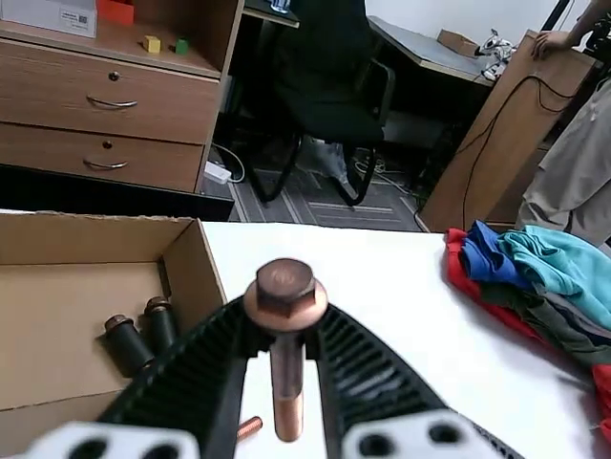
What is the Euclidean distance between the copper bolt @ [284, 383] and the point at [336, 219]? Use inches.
81 inches.

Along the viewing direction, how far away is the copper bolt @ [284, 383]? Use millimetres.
132 millimetres.

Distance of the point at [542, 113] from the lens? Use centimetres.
179 centimetres.

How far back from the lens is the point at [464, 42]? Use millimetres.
2410 millimetres.

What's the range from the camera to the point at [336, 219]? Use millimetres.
2192 millimetres.

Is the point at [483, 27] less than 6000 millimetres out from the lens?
Yes.

